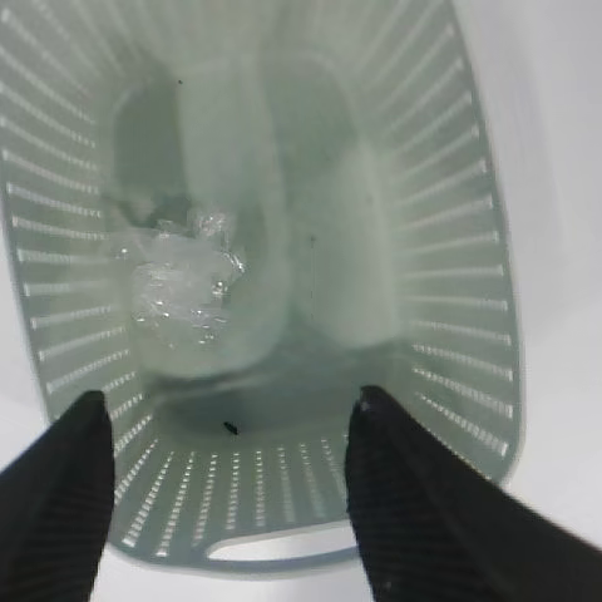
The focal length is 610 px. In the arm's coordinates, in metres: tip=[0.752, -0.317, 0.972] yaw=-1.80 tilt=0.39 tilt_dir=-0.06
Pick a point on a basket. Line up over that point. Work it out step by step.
Basket: pixel (457, 289)
Where the gripper would land: (244, 317)
Gap right in the picture ≈ 0.081 m
Gap up in the picture ≈ 0.017 m
Picture right, in the arm's axes = (cos(yaw), sin(yaw)) = (cos(-1.80), sin(-1.80)) = (-0.227, -0.974)
Picture up, in the arm's axes = (-sin(yaw), cos(yaw)) = (0.974, -0.227)
Move = gap right × picture right + gap up × picture up = 0.081 × (-0.227, -0.974) + 0.017 × (0.974, -0.227) = (-0.002, -0.083) m
Goal = tip + move = (0.752, -0.317) + (-0.002, -0.083) = (0.750, -0.400) m
Length of the move = √((-0.002)² + (-0.083)²) = 0.083 m
Lined up to begin with (within 0.02 m)? 0.083 ≥ 0.02, so no
